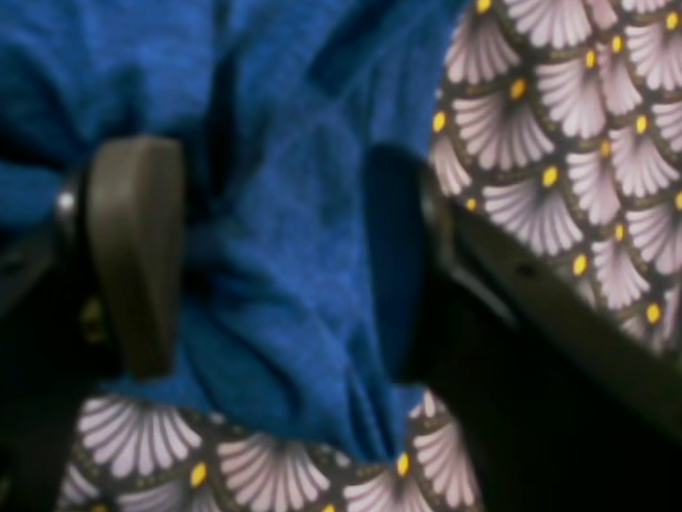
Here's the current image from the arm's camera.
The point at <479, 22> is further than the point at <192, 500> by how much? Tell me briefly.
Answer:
About 1.2in further away.
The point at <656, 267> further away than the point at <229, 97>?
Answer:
yep
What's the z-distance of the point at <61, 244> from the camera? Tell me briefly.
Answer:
It's roughly 3.0in from the lens.
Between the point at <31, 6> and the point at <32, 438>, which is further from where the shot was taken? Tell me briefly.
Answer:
The point at <31, 6> is the more distant one.
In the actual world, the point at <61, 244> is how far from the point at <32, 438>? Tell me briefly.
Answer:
About 1.1in apart.
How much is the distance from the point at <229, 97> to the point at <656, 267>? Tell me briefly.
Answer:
Close to 6.3in.
